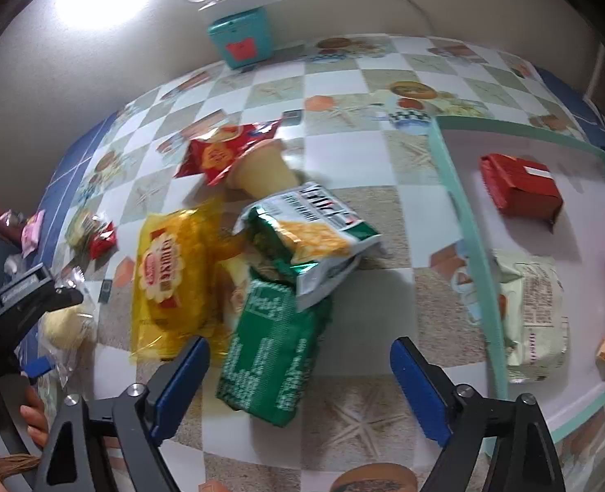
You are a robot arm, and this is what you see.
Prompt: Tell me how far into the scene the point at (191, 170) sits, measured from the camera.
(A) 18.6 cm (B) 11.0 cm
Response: A

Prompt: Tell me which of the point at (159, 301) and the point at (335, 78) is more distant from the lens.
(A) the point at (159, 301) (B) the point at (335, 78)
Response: B

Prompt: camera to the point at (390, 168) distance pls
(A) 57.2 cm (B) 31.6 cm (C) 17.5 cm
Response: C

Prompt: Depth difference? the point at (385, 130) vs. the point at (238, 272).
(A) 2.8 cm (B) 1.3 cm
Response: A

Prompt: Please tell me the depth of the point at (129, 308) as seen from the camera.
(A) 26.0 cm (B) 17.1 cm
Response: B

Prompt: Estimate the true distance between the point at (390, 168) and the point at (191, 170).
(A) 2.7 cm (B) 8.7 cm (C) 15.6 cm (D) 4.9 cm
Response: C

